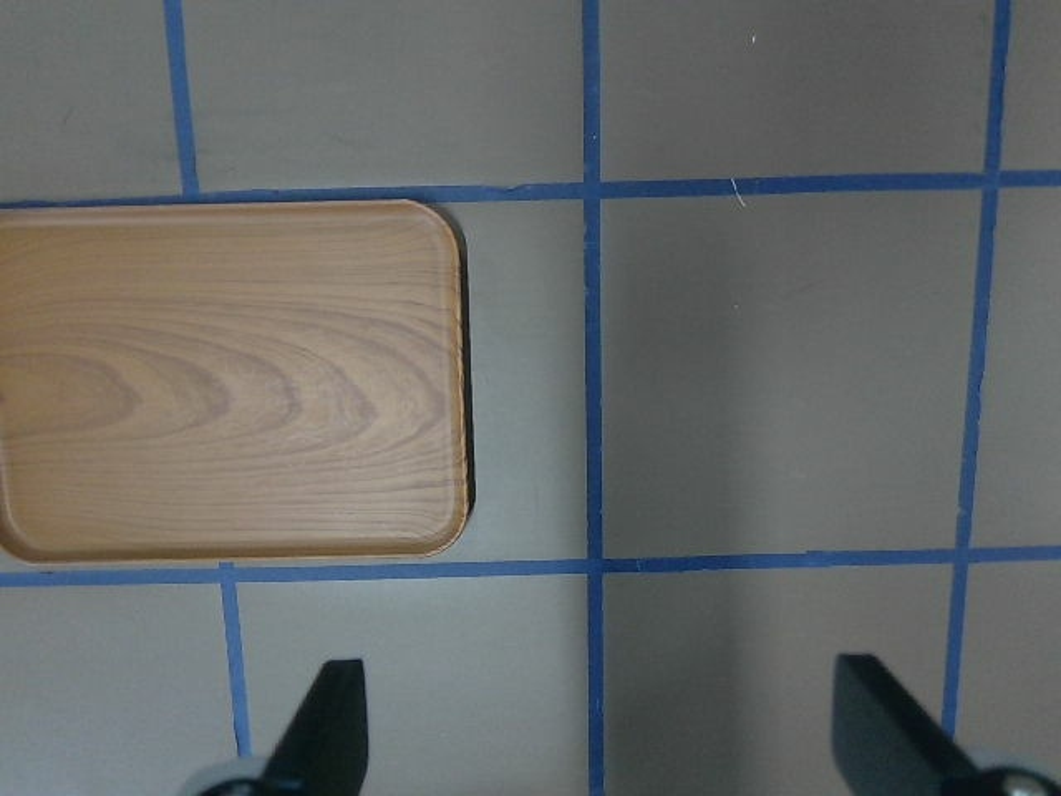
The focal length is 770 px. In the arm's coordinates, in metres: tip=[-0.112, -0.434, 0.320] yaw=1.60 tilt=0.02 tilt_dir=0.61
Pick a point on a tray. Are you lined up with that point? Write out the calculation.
Tray: at (234, 377)
Going straight down, the gripper lands at: (553, 425)
Error right in the picture ≈ -0.199 m
Error up in the picture ≈ 0.037 m
Picture right, in the arm's axes = (cos(yaw), sin(yaw)) = (cos(1.60), sin(1.60)) = (-0.029, 1.000)
Picture up, in the arm's axes = (-sin(yaw), cos(yaw)) = (-1.000, -0.029)
Move = error right × picture right + error up × picture up = -0.199 × (-0.029, 1.000) + 0.037 × (-1.000, -0.029) = (-0.031, -0.200) m
New position = tip + move = (-0.112, -0.434) + (-0.031, -0.200) = (-0.143, -0.634) m
Distance to move = √((-0.031)² + (-0.200)²) = 0.202 m
Lined up (within 0.02 m)? 0.202 ≥ 0.02, so no
